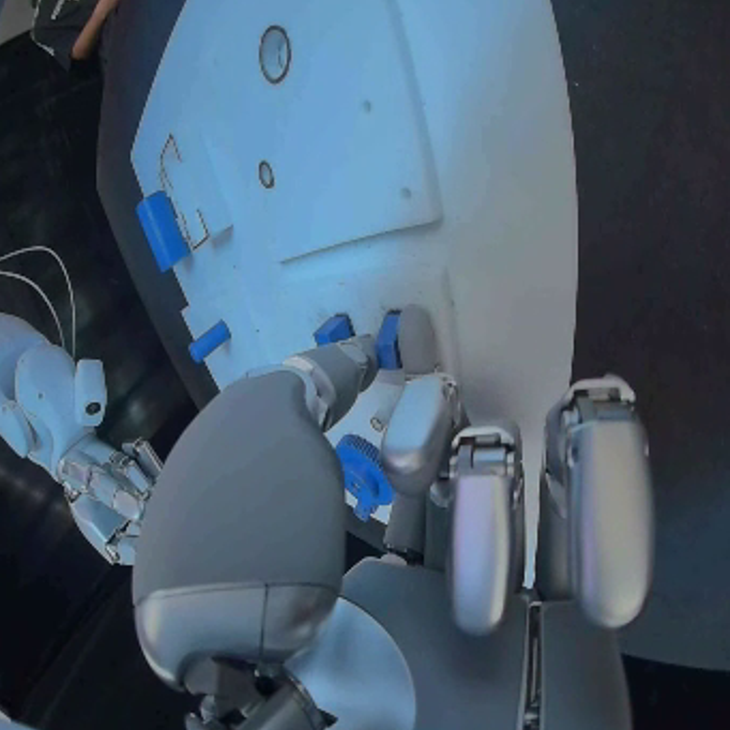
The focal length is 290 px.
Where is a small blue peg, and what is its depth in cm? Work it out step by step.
Location: (362, 474)
Edge pixels: (350, 436), (376, 510)
Span in pixels = √((376 − 350)² + (510 − 436)²) = 78 px
True span ≈ 5.9 cm
Depth = focal length × true span ÷ span in pixels = 290 × 5.9 ÷ 78 = 21.9 cm
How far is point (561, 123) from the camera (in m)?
0.06
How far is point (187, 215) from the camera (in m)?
0.17
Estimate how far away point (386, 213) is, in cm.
10.8
